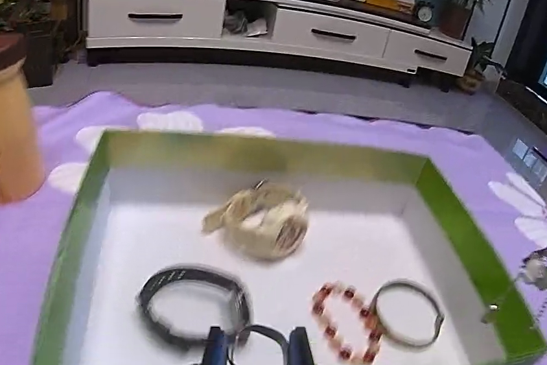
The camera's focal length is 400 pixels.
Which vertical edge of the frame is the closest one to the yellow bottle at [0, 131], right or left?
Options: left | right
left
Moving from the gold-toned watch to the yellow bottle at [0, 131], does the horizontal pixel coordinate increase?
Options: yes | no
no
